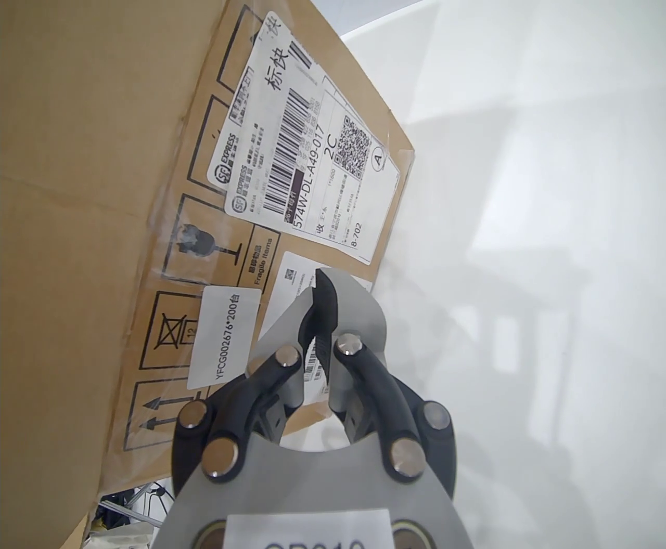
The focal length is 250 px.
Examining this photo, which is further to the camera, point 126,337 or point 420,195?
point 420,195

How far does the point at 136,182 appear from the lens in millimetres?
79

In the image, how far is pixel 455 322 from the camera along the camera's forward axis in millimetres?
159

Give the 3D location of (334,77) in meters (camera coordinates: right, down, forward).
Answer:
(0.006, -0.098, 0.119)

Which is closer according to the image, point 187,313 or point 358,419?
point 358,419

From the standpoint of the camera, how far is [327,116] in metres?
0.123

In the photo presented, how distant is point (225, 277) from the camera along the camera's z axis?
0.364 ft

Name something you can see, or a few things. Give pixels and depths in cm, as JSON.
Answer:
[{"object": "white shipping label", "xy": [312, 156], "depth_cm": 12.3}]

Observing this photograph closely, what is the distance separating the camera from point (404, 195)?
197 mm

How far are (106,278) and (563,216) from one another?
0.701 ft

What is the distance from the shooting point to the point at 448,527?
0.048 m

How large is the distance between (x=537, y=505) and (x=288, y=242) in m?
0.190

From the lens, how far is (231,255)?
0.110m

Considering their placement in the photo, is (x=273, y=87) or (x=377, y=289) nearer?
(x=273, y=87)

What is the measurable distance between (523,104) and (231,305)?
8.59 inches

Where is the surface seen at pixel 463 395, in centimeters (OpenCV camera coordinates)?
(8.6, 7.4, 15.0)

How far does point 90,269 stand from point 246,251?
0.054 metres

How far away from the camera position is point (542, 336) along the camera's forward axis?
0.424ft
